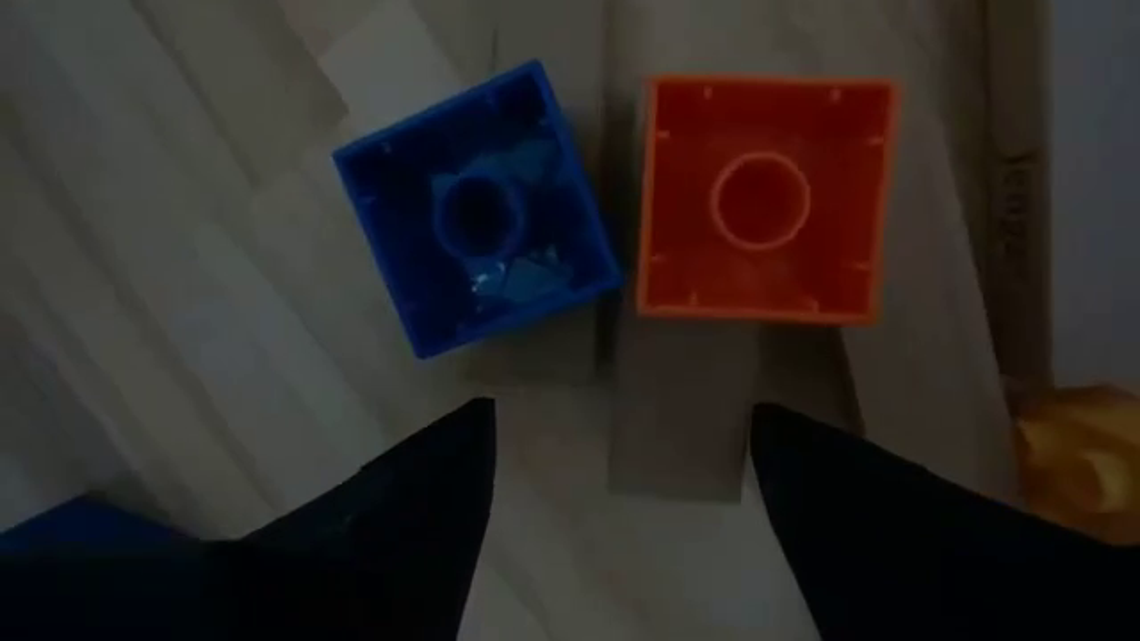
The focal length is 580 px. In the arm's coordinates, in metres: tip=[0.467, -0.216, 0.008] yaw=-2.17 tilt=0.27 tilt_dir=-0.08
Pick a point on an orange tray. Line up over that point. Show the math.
Orange tray: pixel (770, 148)
Going straight down, the gripper lands at: (633, 419)
Gap right in the picture ≈ 0.019 m
Gap up in the picture ≈ 0.046 m
Picture right, in the arm's axes = (cos(yaw), sin(yaw)) = (cos(-2.17), sin(-2.17)) = (-0.564, -0.826)
Picture up, in the arm's axes = (-sin(yaw), cos(yaw)) = (0.826, -0.564)
Move = gap right × picture right + gap up × picture up = 0.019 × (-0.564, -0.826) + 0.046 × (0.826, -0.564) = (0.027, -0.042) m
New position = tip + move = (0.467, -0.216) + (0.027, -0.042) = (0.494, -0.258) m
Length of the move = √(0.027² + (-0.042)²) = 0.050 m
Lined up already (within 0.02 m)? 0.050 ≥ 0.02, so no
